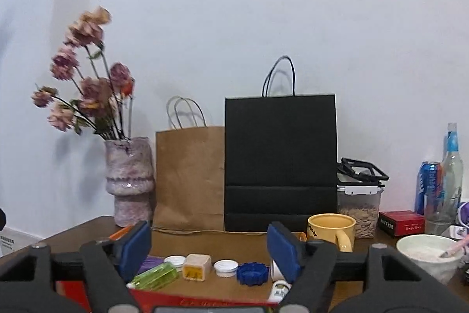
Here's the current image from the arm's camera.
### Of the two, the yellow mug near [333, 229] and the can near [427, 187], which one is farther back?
The can

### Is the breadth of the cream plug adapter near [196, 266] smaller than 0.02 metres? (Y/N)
N

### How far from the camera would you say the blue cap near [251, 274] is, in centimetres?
44.1 centimetres

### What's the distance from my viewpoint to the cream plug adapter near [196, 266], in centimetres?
45.6 centimetres

